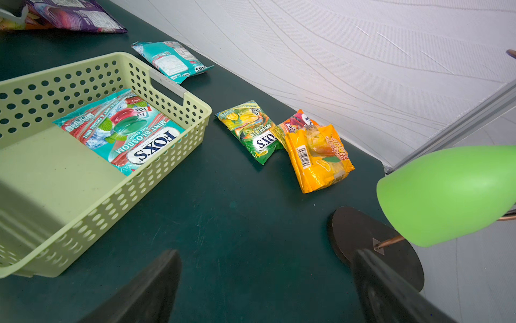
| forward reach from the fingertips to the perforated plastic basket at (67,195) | 137 mm |
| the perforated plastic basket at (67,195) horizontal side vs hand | Left |
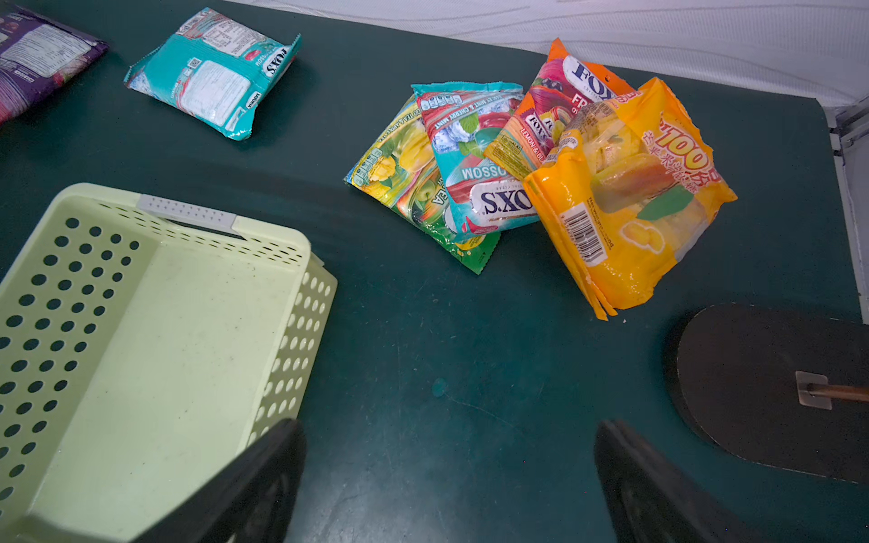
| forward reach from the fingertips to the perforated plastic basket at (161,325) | 166 mm |
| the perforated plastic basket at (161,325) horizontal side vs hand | Left |
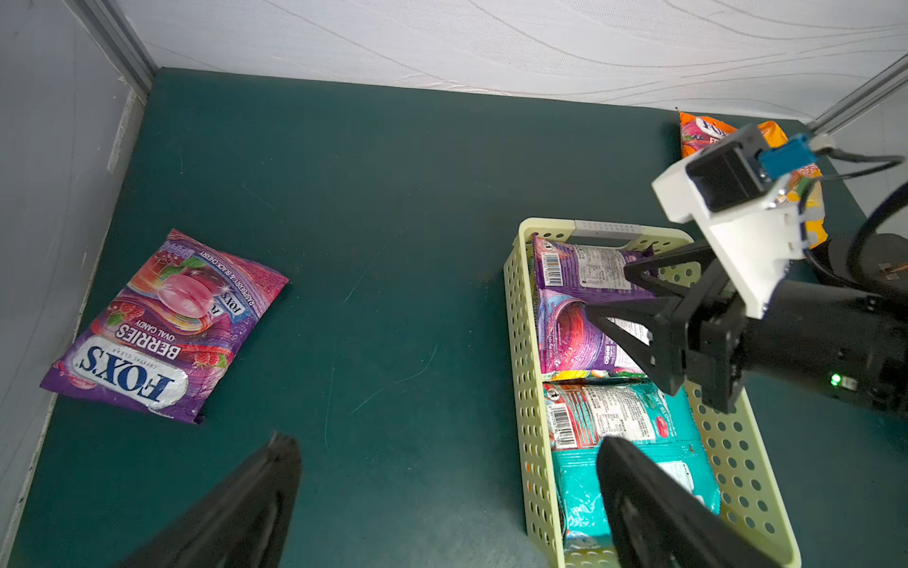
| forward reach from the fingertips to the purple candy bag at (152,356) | 156 mm |
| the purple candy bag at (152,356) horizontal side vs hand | Left |
